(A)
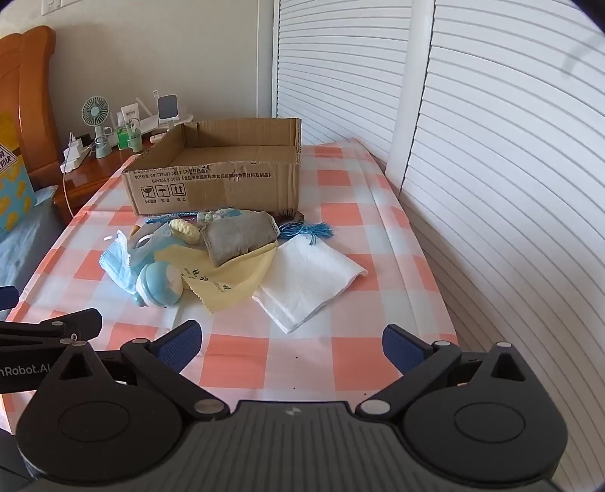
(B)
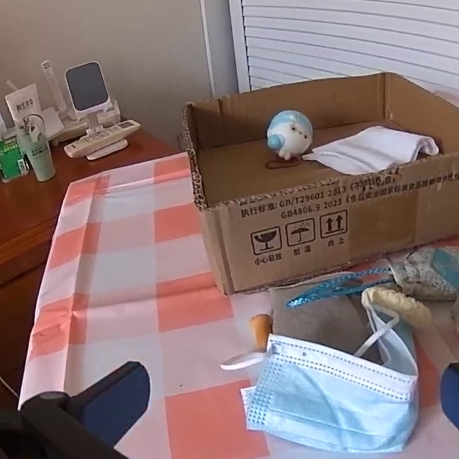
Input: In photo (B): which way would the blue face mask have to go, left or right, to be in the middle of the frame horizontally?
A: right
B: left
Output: B
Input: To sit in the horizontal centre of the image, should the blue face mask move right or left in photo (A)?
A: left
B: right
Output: B
